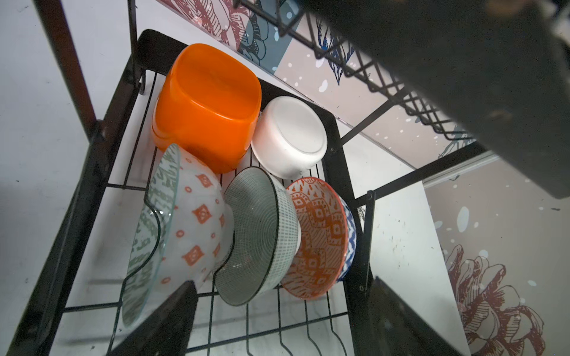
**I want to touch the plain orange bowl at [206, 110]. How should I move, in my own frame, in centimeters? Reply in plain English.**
My fingers reach the plain orange bowl at [206, 110] once I move 6.5 centimetres left, 5.6 centimetres up and 11.8 centimetres forward.

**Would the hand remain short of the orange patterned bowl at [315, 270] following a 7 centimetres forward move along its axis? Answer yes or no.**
Yes

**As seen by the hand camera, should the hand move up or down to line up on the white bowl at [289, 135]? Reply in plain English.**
Seen from the hand camera, aiming at the white bowl at [289, 135] calls for a shift up.

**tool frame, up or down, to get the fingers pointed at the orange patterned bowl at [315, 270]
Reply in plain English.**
For pointing at the orange patterned bowl at [315, 270], the required vertical shift in gripper coordinates is down.

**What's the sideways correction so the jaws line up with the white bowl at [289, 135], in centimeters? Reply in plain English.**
The lateral shift required before the jaws line up with the white bowl at [289, 135] is 1.1 centimetres right.

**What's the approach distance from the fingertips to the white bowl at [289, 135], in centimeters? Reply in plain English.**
Looking down the gripper's axis, the fingertips are behind the white bowl at [289, 135] by 18.6 centimetres.

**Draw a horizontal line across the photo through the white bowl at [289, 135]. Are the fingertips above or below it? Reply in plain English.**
In the photo, the fingertips are below the white bowl at [289, 135].

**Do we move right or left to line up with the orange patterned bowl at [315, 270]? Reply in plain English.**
For alignment with the orange patterned bowl at [315, 270], the direction of travel is right.

